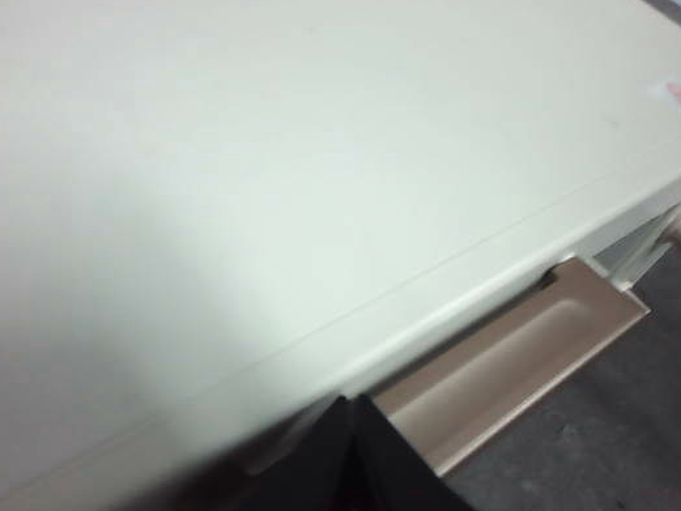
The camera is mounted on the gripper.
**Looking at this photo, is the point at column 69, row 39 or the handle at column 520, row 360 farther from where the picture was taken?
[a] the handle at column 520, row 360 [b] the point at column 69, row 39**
b

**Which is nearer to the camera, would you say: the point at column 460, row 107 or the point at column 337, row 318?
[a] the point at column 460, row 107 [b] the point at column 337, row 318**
b

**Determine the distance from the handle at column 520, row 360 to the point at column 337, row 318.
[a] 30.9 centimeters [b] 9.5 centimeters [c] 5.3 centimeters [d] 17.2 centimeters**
c

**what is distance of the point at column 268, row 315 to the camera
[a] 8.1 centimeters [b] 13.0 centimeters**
b

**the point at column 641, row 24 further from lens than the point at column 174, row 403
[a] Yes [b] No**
a

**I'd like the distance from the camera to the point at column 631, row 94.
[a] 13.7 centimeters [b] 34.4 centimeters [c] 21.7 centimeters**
c

